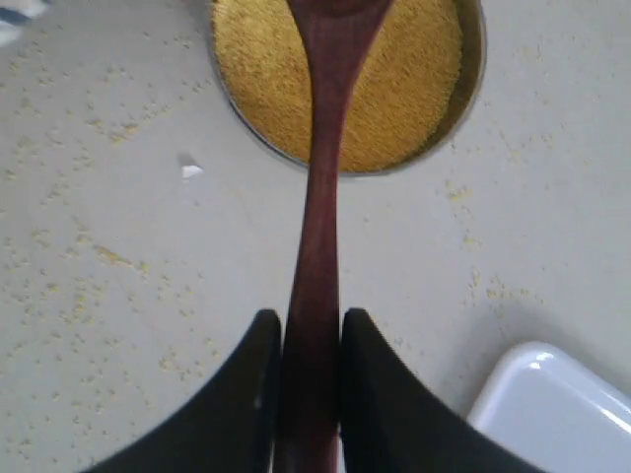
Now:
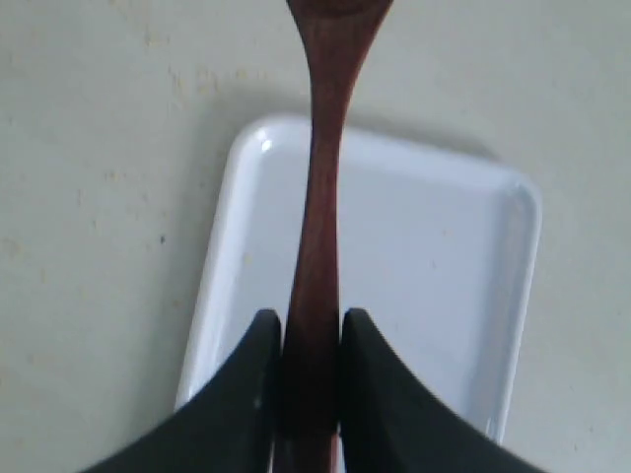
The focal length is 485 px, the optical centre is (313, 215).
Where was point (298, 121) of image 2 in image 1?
[560, 357]
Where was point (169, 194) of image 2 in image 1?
[436, 377]
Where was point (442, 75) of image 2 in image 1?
out of view
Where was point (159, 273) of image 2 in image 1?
hidden
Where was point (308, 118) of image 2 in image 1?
[569, 358]
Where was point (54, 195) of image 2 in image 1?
hidden
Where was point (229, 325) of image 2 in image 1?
out of view
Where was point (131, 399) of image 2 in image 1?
out of view
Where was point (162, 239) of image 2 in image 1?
hidden
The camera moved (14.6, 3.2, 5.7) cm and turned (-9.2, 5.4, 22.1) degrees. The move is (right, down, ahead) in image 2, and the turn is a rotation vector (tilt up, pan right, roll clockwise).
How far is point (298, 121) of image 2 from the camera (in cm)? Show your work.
Match in image 1: (560, 357)
Lens distortion: small
Corrected for the turn = (560, 357) rotated by (9.2, -5.4, -22.1) degrees = (520, 186)
Disparity in x = 520 − 298 = 222 px
Pixels from centre = 520 − 313 = 207 px
Depth = (focal length × move right − pixels from centre × move ahead) / disparity = (485 × 14.6 − 207 × 5.7) / 222 = (7081 − 1179.9) / 222 = 5901.1 / 222 = 26.6 cm
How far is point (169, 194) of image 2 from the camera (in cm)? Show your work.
Match in image 1: (436, 377)
Lens distortion: small
Corrected for the turn = (436, 377) rotated by (9.2, -5.4, -22.1) degrees = (421, 247)
Disparity in x = 421 − 169 = 252 px
Pixels from centre = 421 − 313 = 108 px
Depth = (focal length × move right − pixels from centre × move ahead) / disparity = (485 × 14.6 − 108 × 5.7) / 252 = (7081 − 615.6) / 252 = 6465.4 / 252 = 25.7 cm
